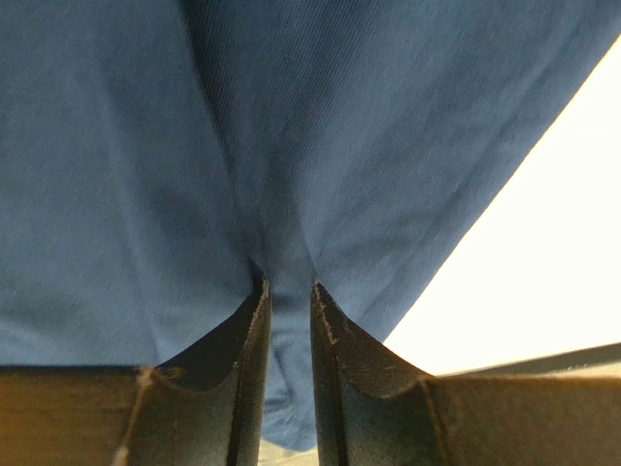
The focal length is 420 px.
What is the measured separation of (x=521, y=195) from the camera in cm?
13.4

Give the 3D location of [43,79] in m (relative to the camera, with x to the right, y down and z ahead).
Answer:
(-0.059, -0.034, 0.089)

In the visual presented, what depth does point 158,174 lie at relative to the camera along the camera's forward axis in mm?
108

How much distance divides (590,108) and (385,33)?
2.41 inches

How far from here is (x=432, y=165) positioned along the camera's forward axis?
12.0 cm

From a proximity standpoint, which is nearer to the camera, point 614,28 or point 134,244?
point 614,28

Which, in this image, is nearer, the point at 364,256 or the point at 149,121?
the point at 149,121

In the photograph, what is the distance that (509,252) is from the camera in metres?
0.156

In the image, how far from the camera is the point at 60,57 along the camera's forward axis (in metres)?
0.086

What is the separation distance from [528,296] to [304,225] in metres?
0.113

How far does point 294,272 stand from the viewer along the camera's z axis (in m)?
0.142

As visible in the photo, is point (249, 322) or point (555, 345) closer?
point (249, 322)

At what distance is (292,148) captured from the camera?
0.109 meters

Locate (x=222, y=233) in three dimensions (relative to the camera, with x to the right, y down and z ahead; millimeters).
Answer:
(-27, 0, 126)

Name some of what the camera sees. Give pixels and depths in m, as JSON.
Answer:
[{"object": "navy t-shirt", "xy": [66, 145], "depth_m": 0.101}]

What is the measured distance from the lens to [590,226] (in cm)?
15.0

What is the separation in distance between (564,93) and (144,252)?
122 mm

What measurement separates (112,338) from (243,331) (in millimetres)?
92
